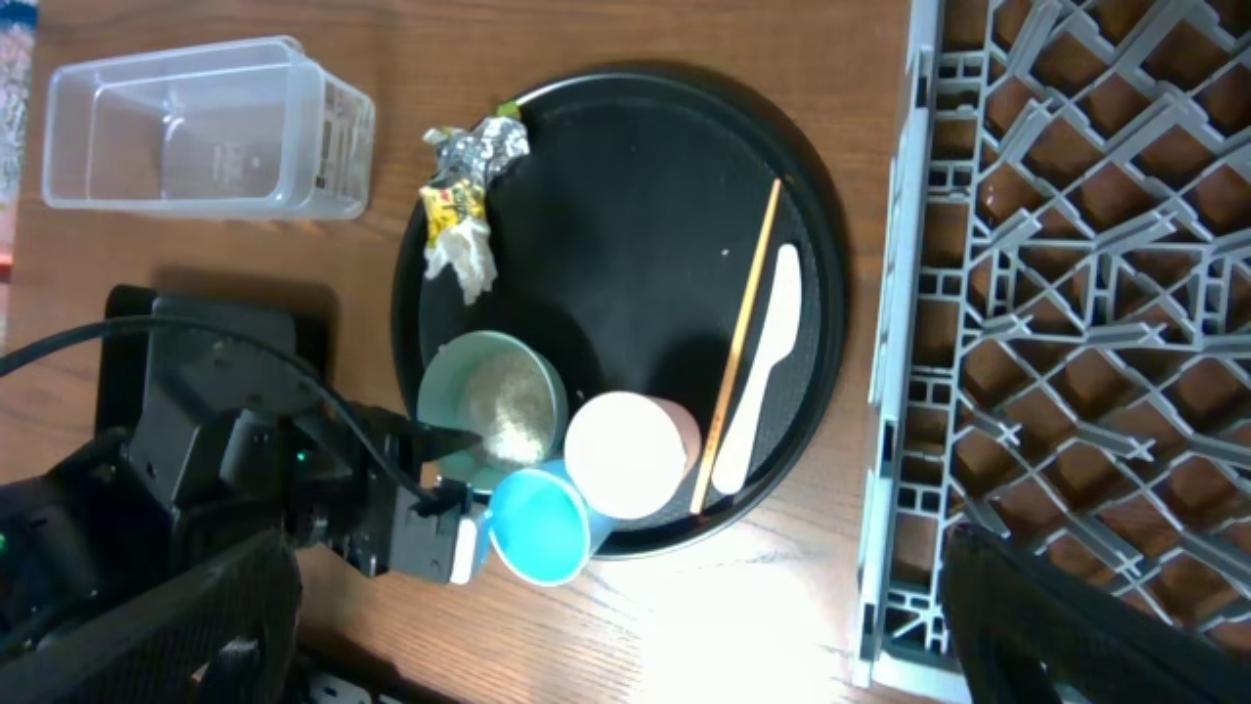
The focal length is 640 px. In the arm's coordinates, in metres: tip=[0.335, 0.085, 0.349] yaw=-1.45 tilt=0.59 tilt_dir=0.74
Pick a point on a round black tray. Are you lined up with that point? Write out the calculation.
Round black tray: at (628, 206)
Going straight down, the gripper lands at: (814, 423)
Gap right in the picture ≈ -0.133 m
Gap up in the picture ≈ 0.158 m
Picture right, in the arm's axes = (cos(yaw), sin(yaw)) = (cos(-1.45), sin(-1.45)) = (0.121, -0.993)
Picture up, in the arm's axes = (-sin(yaw), cos(yaw)) = (0.993, 0.121)
Move = gap right · picture right + gap up · picture up = -0.133 · (0.121, -0.993) + 0.158 · (0.993, 0.121) = (0.141, 0.151) m
Goal = tip + move = (0.335, 0.085) + (0.141, 0.151) = (0.476, 0.236) m
Length of the move = √(0.141² + 0.151²) = 0.207 m
Lined up (within 0.02 m)? 0.207 ≥ 0.02, so no
